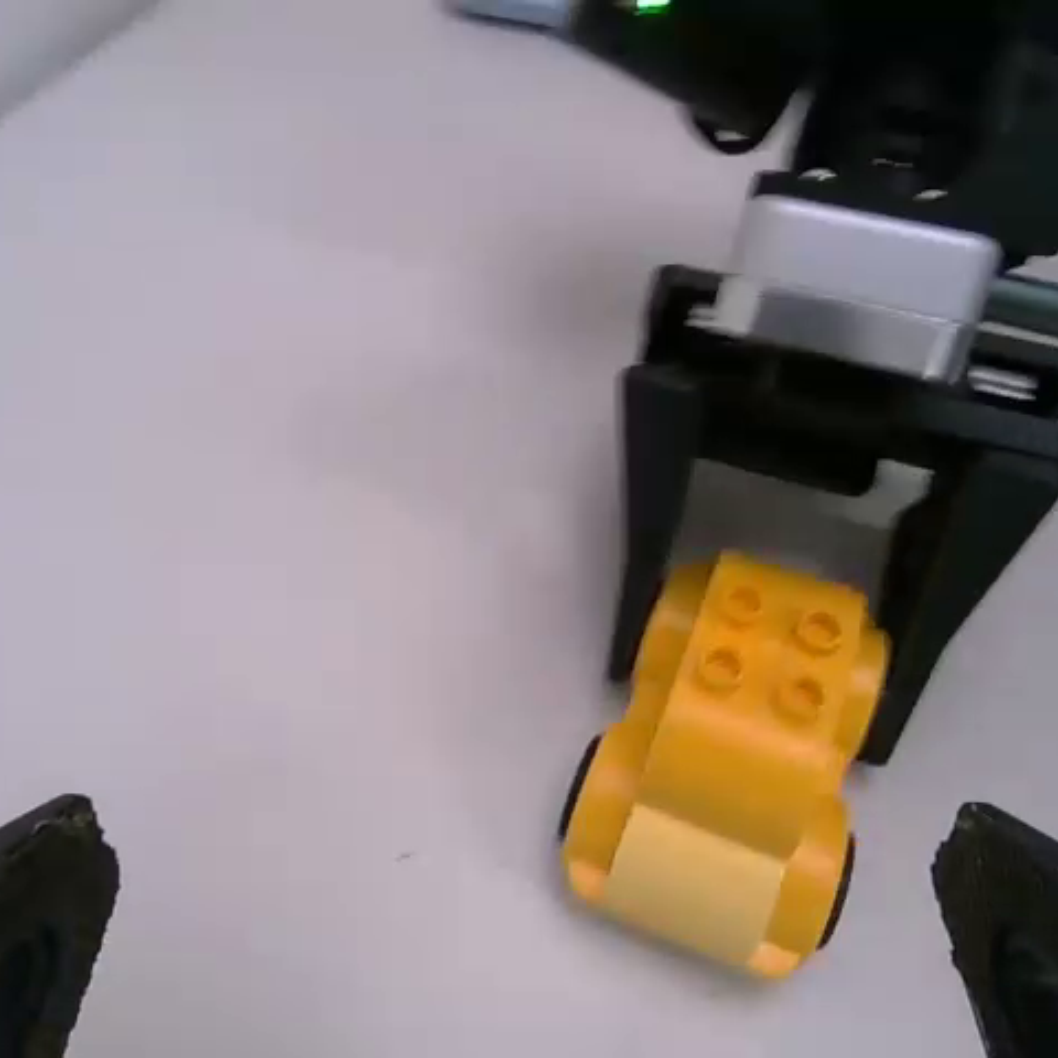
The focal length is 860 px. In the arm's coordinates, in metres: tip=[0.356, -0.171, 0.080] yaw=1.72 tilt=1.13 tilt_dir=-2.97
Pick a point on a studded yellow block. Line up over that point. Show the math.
Studded yellow block: pixel (706, 838)
Where the gripper would land: (551, 1026)
Error right in the picture ≈ 0.032 m
Error up in the picture ≈ 0.027 m
Picture right, in the arm's axes = (cos(yaw), sin(yaw)) = (cos(1.72), sin(1.72)) = (-0.149, 0.989)
Picture up, in the arm's axes = (-sin(yaw), cos(yaw)) = (-0.989, -0.149)
Move = error right × picture right + error up × picture up = 0.032 × (-0.149, 0.989) + 0.027 × (-0.989, -0.149) = (-0.031, 0.028) m
New position = tip + move = (0.356, -0.171) + (-0.031, 0.028) = (0.325, -0.143) m
Length of the move = √((-0.031)² + 0.028²) = 0.042 m
Lined up already (within 0.02 m)? 0.042 ≥ 0.02, so no
